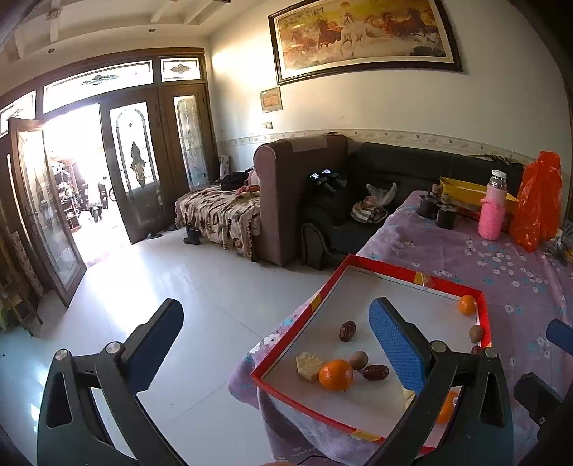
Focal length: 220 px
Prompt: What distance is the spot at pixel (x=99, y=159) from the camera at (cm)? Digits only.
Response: 245

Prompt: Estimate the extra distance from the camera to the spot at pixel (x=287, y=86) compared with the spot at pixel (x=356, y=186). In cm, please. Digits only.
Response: 37

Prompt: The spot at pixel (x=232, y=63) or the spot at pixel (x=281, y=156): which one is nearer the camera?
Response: spot at pixel (x=281, y=156)

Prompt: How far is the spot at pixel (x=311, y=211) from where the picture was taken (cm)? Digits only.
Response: 149

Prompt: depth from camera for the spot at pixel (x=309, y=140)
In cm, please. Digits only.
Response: 149

